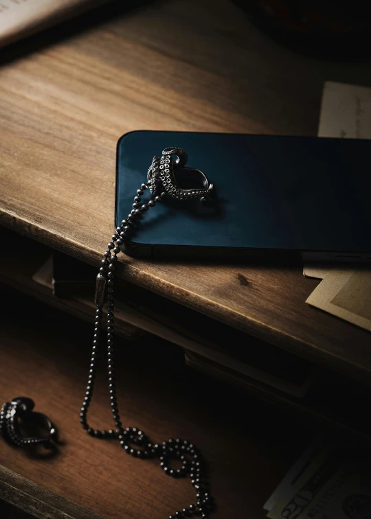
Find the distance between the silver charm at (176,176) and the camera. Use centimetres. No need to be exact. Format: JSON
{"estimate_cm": 52}
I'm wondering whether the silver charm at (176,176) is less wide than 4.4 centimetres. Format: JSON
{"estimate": true}
